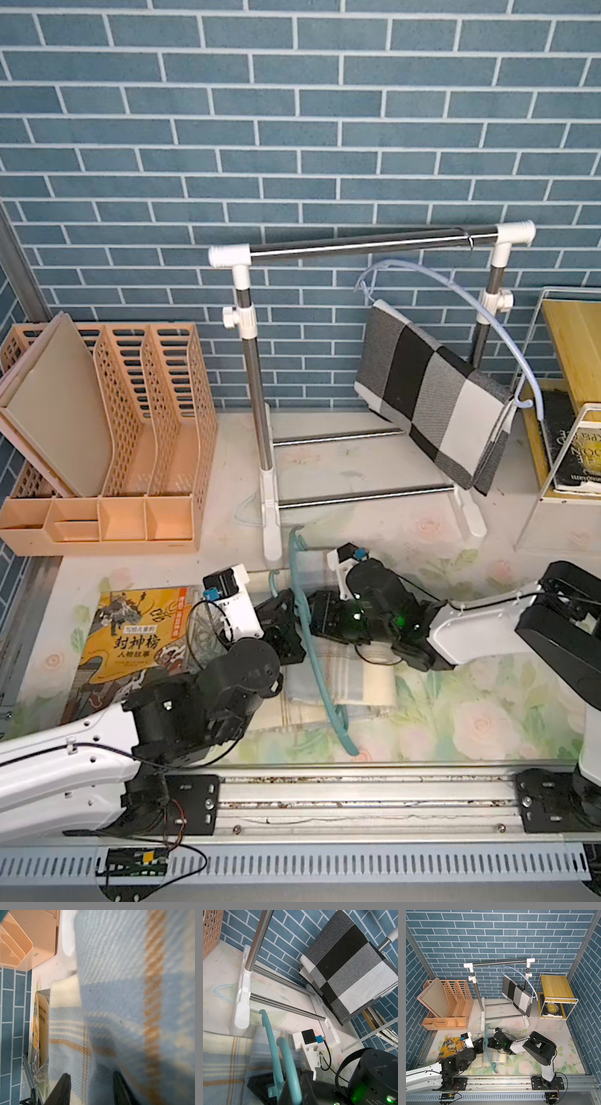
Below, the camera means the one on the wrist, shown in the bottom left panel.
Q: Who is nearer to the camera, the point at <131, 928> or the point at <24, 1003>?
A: point at <131, 928>
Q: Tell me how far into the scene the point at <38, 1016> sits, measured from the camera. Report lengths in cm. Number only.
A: 27.1
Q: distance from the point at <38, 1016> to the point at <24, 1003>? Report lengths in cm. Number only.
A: 28.2
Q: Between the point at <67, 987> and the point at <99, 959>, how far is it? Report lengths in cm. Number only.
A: 7.8
